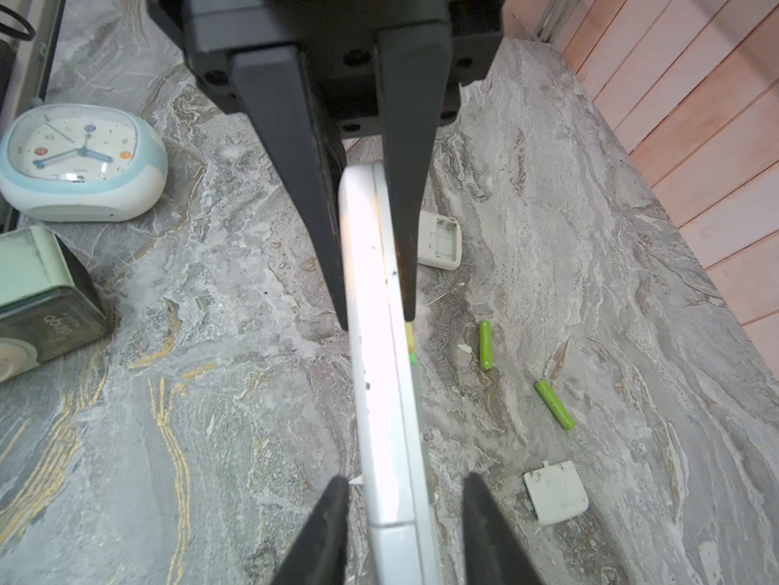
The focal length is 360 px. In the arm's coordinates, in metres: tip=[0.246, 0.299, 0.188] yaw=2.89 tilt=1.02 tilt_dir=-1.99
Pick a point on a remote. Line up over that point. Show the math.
Remote: at (387, 419)
Going straight down, the gripper lands at: (399, 493)
Offset right in the picture ≈ -0.007 m
Offset up in the picture ≈ 0.014 m
Picture right, in the arm's axes = (cos(yaw), sin(yaw)) = (cos(2.89), sin(2.89)) = (-0.969, 0.249)
Picture up, in the arm's axes = (-sin(yaw), cos(yaw)) = (-0.249, -0.969)
Move = offset right × picture right + offset up × picture up = -0.007 × (-0.969, 0.249) + 0.014 × (-0.249, -0.969) = (0.003, -0.015) m
Goal = tip + move = (0.246, 0.299) + (0.003, -0.015) = (0.249, 0.284) m
Length of the move = √(0.003² + (-0.015)²) = 0.015 m
Lined up before moving (within 0.02 m)? 0.015 < 0.02, so yes
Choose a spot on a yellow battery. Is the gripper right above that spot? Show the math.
Yellow battery: at (409, 335)
Going straight down, the gripper lands at: (399, 493)
Offset right in the picture ≈ -0.001 m
Offset up in the picture ≈ 0.035 m
Picture right, in the arm's axes = (cos(yaw), sin(yaw)) = (cos(2.89), sin(2.89)) = (-0.969, 0.249)
Picture up, in the arm's axes = (-sin(yaw), cos(yaw)) = (-0.249, -0.969)
Move = offset right × picture right + offset up × picture up = -0.001 × (-0.969, 0.249) + 0.035 × (-0.249, -0.969) = (-0.008, -0.034) m
Goal = tip + move = (0.246, 0.299) + (-0.008, -0.034) = (0.238, 0.265) m
Length of the move = √((-0.008)² + (-0.034)²) = 0.035 m
Lined up (within 0.02 m)? 0.035 ≥ 0.02, so no
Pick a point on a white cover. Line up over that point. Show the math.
White cover: at (555, 492)
Going straight down, the gripper lands at: (399, 493)
Offset right in the picture ≈ 0.173 m
Offset up in the picture ≈ 0.007 m
Picture right, in the arm's axes = (cos(yaw), sin(yaw)) = (cos(2.89), sin(2.89)) = (-0.969, 0.249)
Picture up, in the arm's axes = (-sin(yaw), cos(yaw)) = (-0.249, -0.969)
Move = offset right × picture right + offset up × picture up = 0.173 × (-0.969, 0.249) + 0.007 × (-0.249, -0.969) = (-0.169, 0.036) m
Goal = tip + move = (0.246, 0.299) + (-0.169, 0.036) = (0.077, 0.335) m
Length of the move = √((-0.169)² + 0.036²) = 0.173 m
Lined up before moving (within 0.02 m)? 0.173 ≥ 0.02, so no
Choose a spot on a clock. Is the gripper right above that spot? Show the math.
Clock: at (79, 161)
Going straight down, the gripper lands at: (399, 493)
Offset right in the picture ≈ -0.207 m
Offset up in the picture ≈ 0.208 m
Picture right, in the arm's axes = (cos(yaw), sin(yaw)) = (cos(2.89), sin(2.89)) = (-0.969, 0.249)
Picture up, in the arm's axes = (-sin(yaw), cos(yaw)) = (-0.249, -0.969)
Move = offset right × picture right + offset up × picture up = -0.207 × (-0.969, 0.249) + 0.208 × (-0.249, -0.969) = (0.149, -0.253) m
Goal = tip + move = (0.246, 0.299) + (0.149, -0.253) = (0.395, 0.046) m
Length of the move = √(0.149² + (-0.253)²) = 0.294 m
Lined up (within 0.02 m)? 0.294 ≥ 0.02, so no
